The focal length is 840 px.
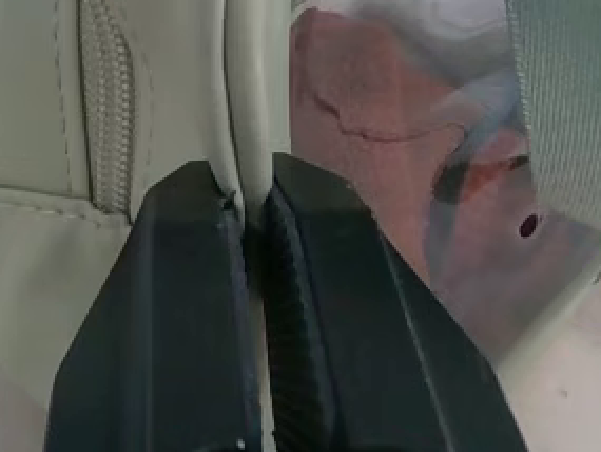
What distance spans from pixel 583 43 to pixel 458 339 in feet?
0.174

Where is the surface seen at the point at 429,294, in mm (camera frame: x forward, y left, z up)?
(75, -11, -6)

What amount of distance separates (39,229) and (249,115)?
6.3 centimetres

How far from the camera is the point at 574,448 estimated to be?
0.187m

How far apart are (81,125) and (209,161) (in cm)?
3.9

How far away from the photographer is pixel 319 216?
3.16 inches

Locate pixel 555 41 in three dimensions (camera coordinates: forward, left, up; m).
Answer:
(0.107, -0.031, 0.023)

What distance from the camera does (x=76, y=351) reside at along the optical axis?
69mm

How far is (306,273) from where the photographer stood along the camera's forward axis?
0.243 feet

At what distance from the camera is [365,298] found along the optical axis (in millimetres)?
72

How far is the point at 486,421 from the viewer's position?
6.7cm

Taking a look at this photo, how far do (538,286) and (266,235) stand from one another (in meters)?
0.131

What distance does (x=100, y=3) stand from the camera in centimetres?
10.6

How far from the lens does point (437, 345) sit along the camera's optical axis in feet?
0.233

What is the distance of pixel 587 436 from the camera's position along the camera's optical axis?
189 millimetres

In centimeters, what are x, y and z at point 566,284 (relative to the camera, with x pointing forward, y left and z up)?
(20.6, -6.0, -1.3)
